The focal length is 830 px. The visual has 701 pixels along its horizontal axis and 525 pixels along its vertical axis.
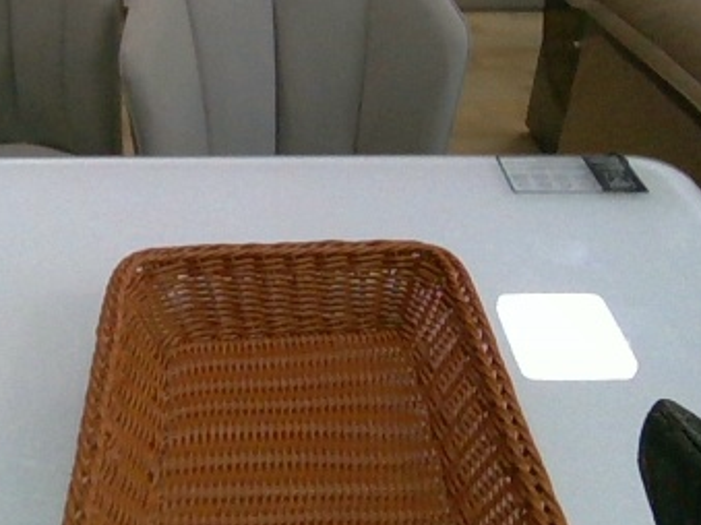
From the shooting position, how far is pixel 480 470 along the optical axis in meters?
0.482

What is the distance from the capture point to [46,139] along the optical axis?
1.394 metres

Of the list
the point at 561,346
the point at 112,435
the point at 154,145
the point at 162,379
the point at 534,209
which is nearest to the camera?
the point at 112,435

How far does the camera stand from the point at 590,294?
70.5cm

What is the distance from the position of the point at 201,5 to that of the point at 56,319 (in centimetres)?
59.6

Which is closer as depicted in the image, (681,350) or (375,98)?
(681,350)

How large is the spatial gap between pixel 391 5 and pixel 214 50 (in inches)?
9.52

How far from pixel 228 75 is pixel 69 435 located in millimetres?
695

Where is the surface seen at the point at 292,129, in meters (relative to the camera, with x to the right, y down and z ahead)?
(-0.084, -0.190, 1.169)

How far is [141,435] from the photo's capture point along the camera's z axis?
0.489 meters

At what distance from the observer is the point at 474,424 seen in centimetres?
50.1

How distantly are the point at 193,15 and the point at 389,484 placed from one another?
763 millimetres

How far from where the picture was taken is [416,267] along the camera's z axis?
59.9cm

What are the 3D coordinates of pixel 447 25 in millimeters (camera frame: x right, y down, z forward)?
(119, -297, 1049)

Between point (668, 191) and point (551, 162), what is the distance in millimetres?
114

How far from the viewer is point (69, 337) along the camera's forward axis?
0.598 metres

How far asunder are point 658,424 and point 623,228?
2.382 ft

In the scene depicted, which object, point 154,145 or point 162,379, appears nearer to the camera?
point 162,379

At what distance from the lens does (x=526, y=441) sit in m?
0.464

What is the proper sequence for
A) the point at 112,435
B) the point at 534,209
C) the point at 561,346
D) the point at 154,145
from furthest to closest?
1. the point at 154,145
2. the point at 534,209
3. the point at 561,346
4. the point at 112,435

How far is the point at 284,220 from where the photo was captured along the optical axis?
2.473ft

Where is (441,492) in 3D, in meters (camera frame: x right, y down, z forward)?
(0.052, 0.136, 0.504)

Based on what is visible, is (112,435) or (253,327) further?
(253,327)
